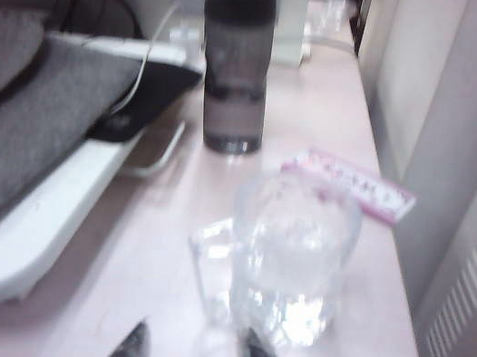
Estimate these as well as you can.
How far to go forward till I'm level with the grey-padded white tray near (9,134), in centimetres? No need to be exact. 26 centimetres.
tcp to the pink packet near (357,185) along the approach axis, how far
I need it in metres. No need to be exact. 0.30 metres.
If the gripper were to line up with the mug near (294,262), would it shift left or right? Right.
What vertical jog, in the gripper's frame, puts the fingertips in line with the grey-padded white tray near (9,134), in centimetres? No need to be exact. Down by 6 centimetres.
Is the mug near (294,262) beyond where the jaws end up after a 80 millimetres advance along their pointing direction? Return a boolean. True
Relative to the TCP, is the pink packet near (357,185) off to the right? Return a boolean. True
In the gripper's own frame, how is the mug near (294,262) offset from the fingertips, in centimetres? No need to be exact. Right by 4 centimetres; down by 8 centimetres; forward by 11 centimetres.
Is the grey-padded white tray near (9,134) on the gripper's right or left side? Left.
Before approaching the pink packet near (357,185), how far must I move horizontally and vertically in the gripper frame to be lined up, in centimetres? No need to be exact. Right by 14 centimetres; down by 14 centimetres.
